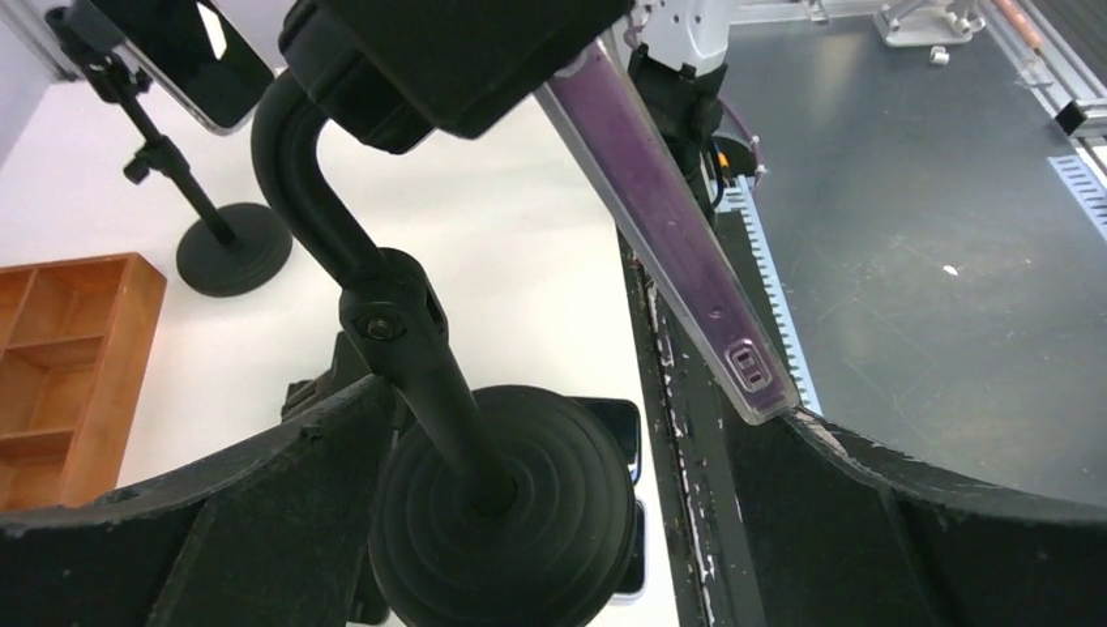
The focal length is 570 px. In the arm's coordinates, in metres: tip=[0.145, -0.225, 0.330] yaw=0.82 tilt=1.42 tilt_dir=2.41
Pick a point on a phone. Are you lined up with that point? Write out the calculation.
Phone: pixel (182, 42)
Going straight down, the gripper lands at: (555, 385)
Gap right in the image ~ -0.253 m
Gap up in the image ~ 0.282 m
Image right, in the arm's axes = (cos(yaw), sin(yaw)) = (cos(0.82), sin(0.82)) = (0.682, 0.731)
Image up, in the arm's axes = (-sin(yaw), cos(yaw)) = (-0.731, 0.682)
Move = gap right * image right + gap up * image up = -0.253 * (0.682, 0.731) + 0.282 * (-0.731, 0.682) = (-0.379, 0.007) m
Goal = tip + move = (0.145, -0.225) + (-0.379, 0.007) = (-0.234, -0.218) m
Length of the move = sqrt((-0.379)**2 + 0.007**2) = 0.379 m
Lined up (within 0.02 m)? 0.379 >= 0.02, so no
